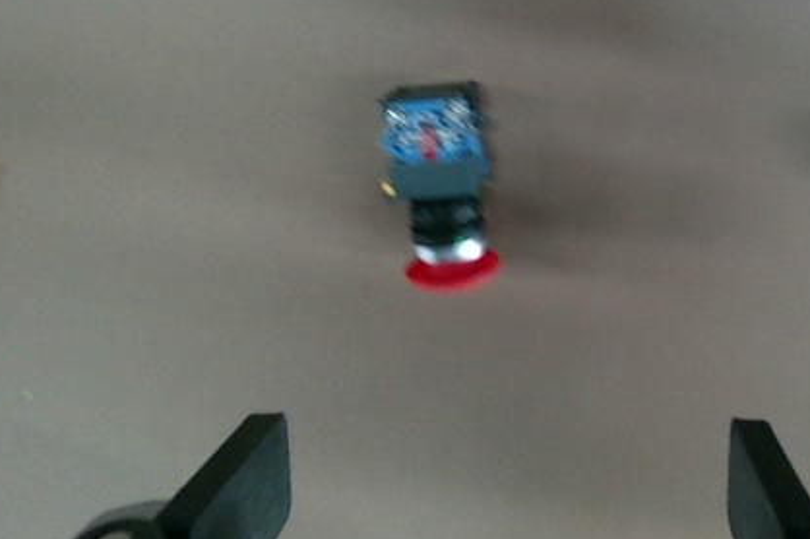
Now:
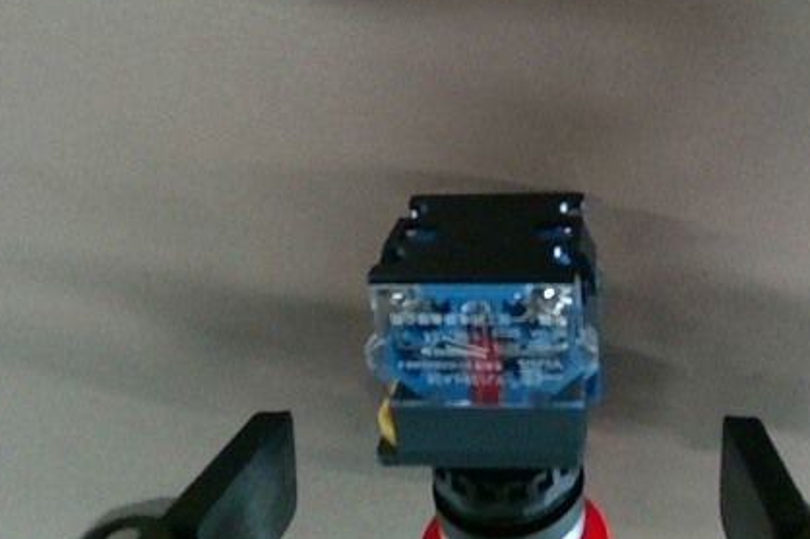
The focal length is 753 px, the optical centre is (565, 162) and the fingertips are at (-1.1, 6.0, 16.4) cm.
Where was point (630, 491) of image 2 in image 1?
[524, 247]
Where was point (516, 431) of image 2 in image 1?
[443, 176]
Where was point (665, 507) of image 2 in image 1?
[544, 254]
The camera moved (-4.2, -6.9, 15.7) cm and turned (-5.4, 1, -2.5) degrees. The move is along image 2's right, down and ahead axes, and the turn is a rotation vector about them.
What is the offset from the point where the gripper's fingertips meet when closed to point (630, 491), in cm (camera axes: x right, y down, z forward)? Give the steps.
In image 1: (524, 247)
Lens distortion: small
Without the rotation = (524, 247) rotated by (5.4, -1, 2.5) degrees = (509, 174)
Shift in y = 174 - 491 = -317 px
Pixels from centre = 174 - 162 = 12 px
Depth = (focal length · move down - pixels from centre · move ahead) / shift = (753 · (-6.9) - 12 · 15.7) / (-317) = (-5195.7 - 188.4) / (-317) = -5384.1 / (-317) = 17.0 cm
Right of the camera = (x - centre x) · depth / focal length = (630 - 565) · 17.0 / 753 = 1.5 cm
Down from the camera = (y - centre y) · depth / focal length = (491 - 162) · 17.0 / 753 = 7.4 cm
From the fingertips = (right, down, depth) - fingertips = (1.5, 7.4, 17.0) - (-1.1, 6.0, 16.4) = (2.6, 1.4, 0.6) cm
If I closed now, would that point be between the fingertips? maybe
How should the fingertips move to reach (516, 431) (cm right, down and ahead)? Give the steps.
In image 1: (443, 176)
Lens distortion: small
Without the rotation = (443, 176) rotated by (5.4, -1, 2.5) degrees = (430, 99)
Shift in y = 99 - 431 = -332 px
Pixels from centre = 99 - 162 = -63 px
Depth = (focal length · move down - pixels from centre · move ahead) / shift = (753 · (-6.9) - (-63) · 15.7) / (-332) = (-5195.7 - (-989.1)) / (-332) = -4206.6 / (-332) = 12.7 cm
Right of the camera = (x - centre x) · depth / focal length = (516 - 565) · 12.7 / 753 = -0.8 cm
Down from the camera = (y - centre y) · depth / focal length = (431 - 162) · 12.7 / 753 = 4.5 cm
From the fingertips = (right, down, depth) - fingertips = (-0.8, 4.5, 12.7) - (-1.1, 6.0, 16.4) = (0.3, -1.5, -3.7) cm
If I closed now, would that point be between the fingertips? no
